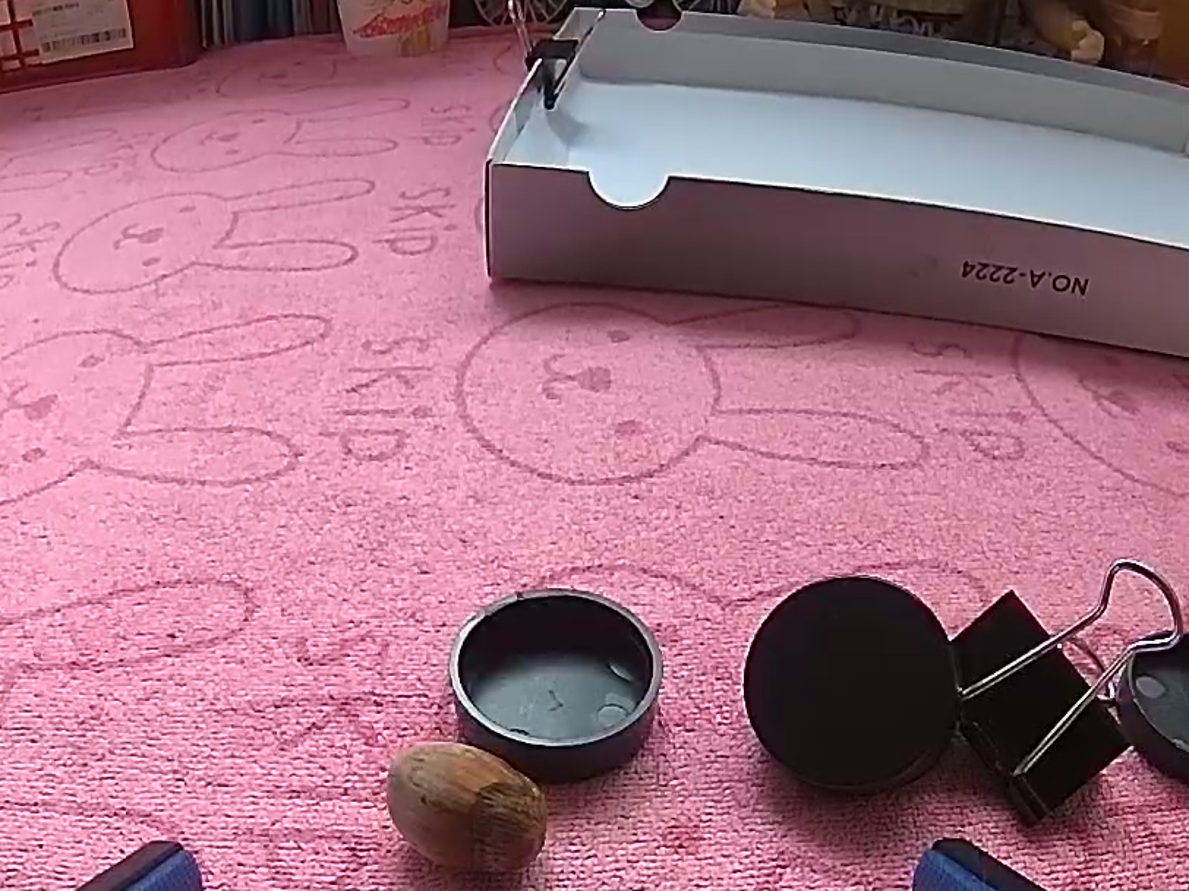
1. Can I get the width of the brown nut near (x=478, y=817)?
2.3 cm
2. Wider than 5 cm? I mean the black round lid near (x=851, y=664).
Options: Yes | No
No
3. Checking: how far is the black binder clip near (x=1038, y=723) from the brown nut near (x=478, y=817)?
Options: 9.1 cm | 14.5 cm | 23.3 cm | 37.4 cm
9.1 cm
